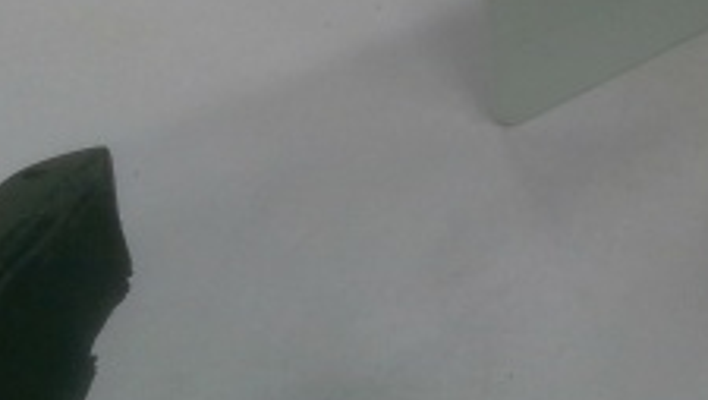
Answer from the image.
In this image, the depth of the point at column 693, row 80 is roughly 22 centimetres.
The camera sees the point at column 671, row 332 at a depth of 16 centimetres.
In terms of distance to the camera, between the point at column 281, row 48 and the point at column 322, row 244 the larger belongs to the point at column 281, row 48.
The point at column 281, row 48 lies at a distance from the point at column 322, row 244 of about 8 centimetres.
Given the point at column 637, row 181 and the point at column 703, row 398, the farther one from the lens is the point at column 637, row 181.
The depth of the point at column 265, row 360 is 15 centimetres.
